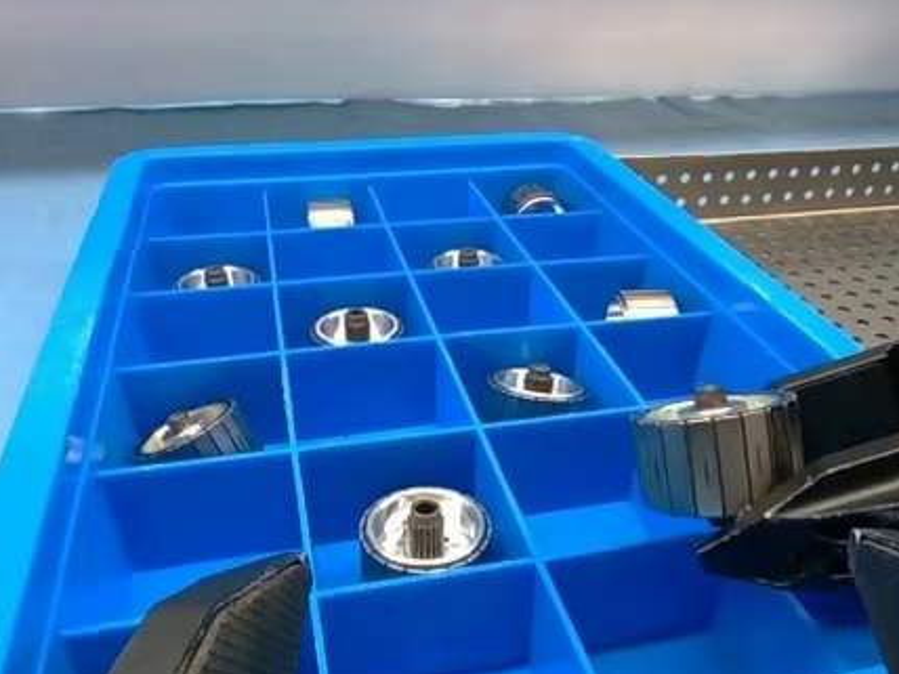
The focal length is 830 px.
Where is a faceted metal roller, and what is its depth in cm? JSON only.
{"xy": [715, 450], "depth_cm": 18.1}
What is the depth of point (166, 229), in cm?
35.7
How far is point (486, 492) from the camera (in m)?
0.227
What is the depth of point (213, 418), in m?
0.239
